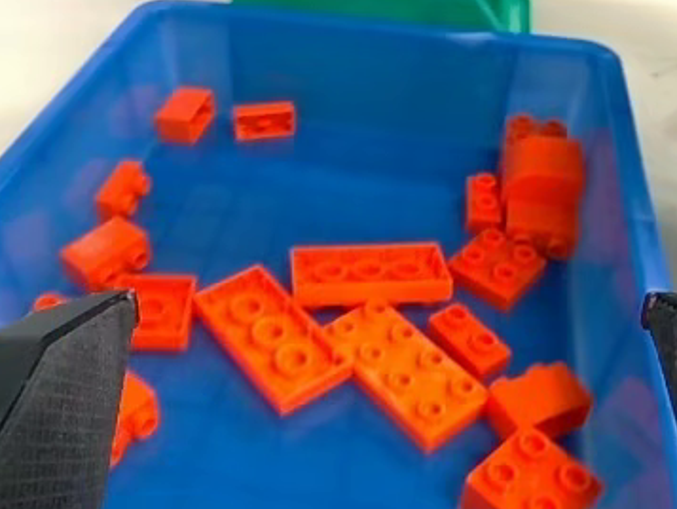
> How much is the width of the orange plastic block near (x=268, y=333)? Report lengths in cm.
3
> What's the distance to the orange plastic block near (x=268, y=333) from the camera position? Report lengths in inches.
11
